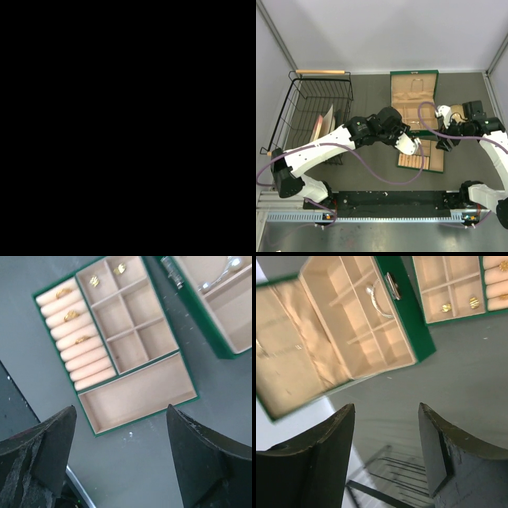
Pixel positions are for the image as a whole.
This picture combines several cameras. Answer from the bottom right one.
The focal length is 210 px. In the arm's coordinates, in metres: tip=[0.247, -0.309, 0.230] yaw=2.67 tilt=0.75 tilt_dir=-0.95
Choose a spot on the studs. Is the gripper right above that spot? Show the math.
Studs: pixel (444, 307)
Going straight down, the gripper lands at: (483, 334)
Offset right in the image ≈ -0.059 m
Offset up in the image ≈ 0.032 m
Image right, in the arm's axes = (cos(yaw), sin(yaw)) = (cos(2.67), sin(2.67)) = (-0.891, 0.454)
Image up, in the arm's axes = (-sin(yaw), cos(yaw)) = (-0.454, -0.891)
Move = offset right × image right + offset up × image up = -0.059 × (-0.891, 0.454) + 0.032 × (-0.454, -0.891) = (0.038, -0.055) m
Goal = tip + move = (0.247, -0.309) + (0.038, -0.055) = (0.285, -0.364) m
Length of the move = √(0.038² + (-0.055)²) = 0.067 m
Lined up (within 0.02 m)? 0.067 ≥ 0.02, so no
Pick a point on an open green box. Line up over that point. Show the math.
Open green box: pixel (421, 348)
Going straight down, the gripper lands at: (483, 334)
Offset right in the image ≈ -0.074 m
Offset up in the image ≈ -0.026 m
Image right, in the arm's axes = (cos(yaw), sin(yaw)) = (cos(2.67), sin(2.67)) = (-0.891, 0.454)
Image up, in the arm's axes = (-sin(yaw), cos(yaw)) = (-0.454, -0.891)
Move = offset right × image right + offset up × image up = -0.074 × (-0.891, 0.454) + (-0.026) × (-0.454, -0.891) = (0.078, -0.010) m
Goal = tip + move = (0.247, -0.309) + (0.078, -0.010) = (0.325, -0.319) m
Length of the move = √(0.078² + (-0.010)²) = 0.079 m
Lined up already (within 0.02 m)? 0.079 ≥ 0.02, so no
